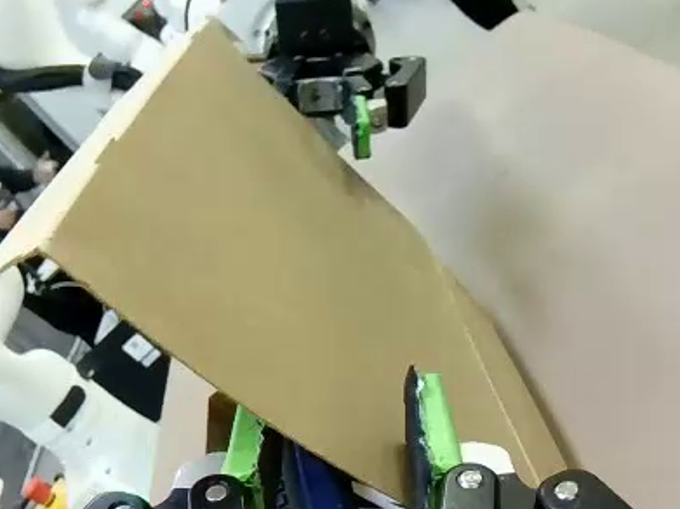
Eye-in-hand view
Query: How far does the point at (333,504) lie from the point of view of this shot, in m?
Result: approximately 0.259 m
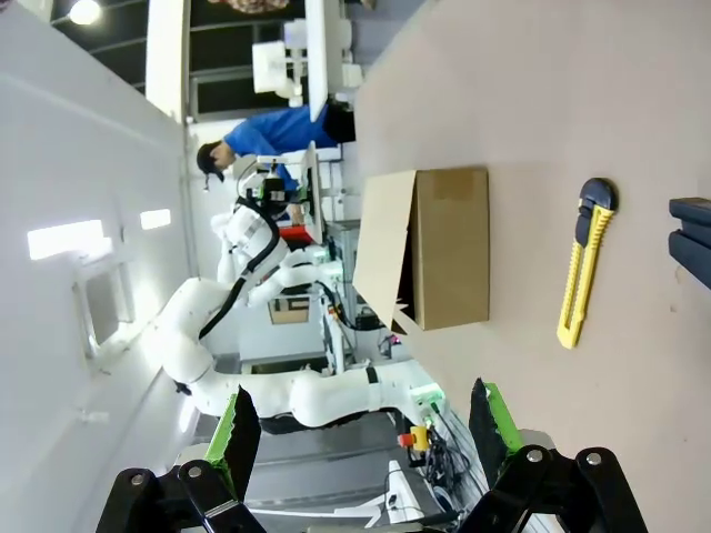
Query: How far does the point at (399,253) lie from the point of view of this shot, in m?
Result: approximately 0.455 m
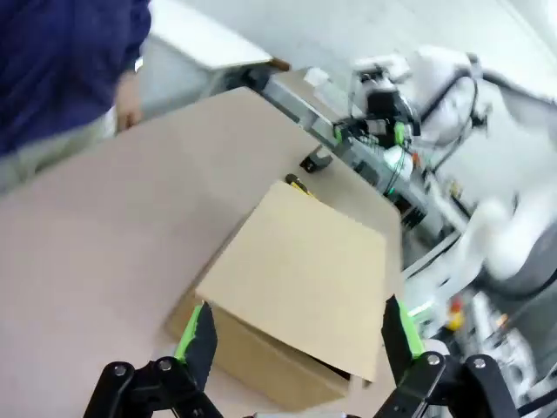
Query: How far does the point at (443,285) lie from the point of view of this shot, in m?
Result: approximately 0.735 m
